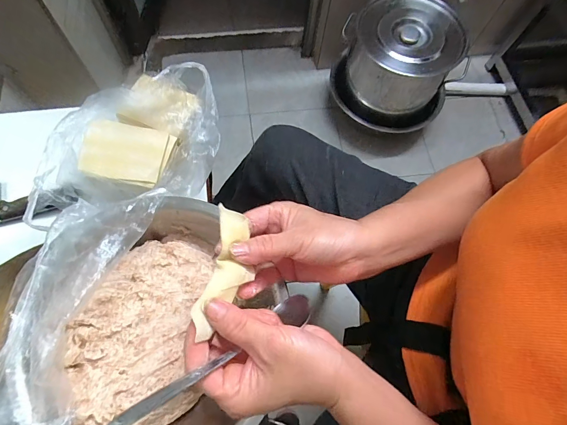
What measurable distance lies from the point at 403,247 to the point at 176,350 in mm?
250

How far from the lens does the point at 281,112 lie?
1222mm

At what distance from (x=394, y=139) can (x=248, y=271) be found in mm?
1036

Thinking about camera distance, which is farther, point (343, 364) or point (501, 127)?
point (501, 127)

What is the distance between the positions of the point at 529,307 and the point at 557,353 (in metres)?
0.028

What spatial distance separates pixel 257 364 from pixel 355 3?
121.6cm

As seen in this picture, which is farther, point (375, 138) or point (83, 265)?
point (375, 138)

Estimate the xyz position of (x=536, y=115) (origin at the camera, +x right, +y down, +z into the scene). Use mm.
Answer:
(956, -368, 1259)

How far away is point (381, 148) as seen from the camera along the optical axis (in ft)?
3.863

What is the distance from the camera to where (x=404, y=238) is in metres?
0.303

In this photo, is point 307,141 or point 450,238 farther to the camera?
point 307,141

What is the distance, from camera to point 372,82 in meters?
1.006

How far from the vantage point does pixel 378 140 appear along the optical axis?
1.171 metres

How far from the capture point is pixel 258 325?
23.7cm

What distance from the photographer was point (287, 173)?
0.510 metres

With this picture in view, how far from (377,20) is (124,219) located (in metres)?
1.021

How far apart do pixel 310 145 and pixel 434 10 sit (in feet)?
2.551

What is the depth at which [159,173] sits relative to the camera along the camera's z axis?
16.77 inches

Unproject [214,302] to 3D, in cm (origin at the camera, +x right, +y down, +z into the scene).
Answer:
(-5.0, 6.6, 24.1)

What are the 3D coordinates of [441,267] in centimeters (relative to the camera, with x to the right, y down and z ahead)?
(18.4, 6.4, 38.6)

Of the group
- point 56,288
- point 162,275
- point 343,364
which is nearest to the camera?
point 343,364

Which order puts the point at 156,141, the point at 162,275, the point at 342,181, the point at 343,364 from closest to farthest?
1. the point at 343,364
2. the point at 162,275
3. the point at 156,141
4. the point at 342,181

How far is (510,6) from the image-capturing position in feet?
3.749
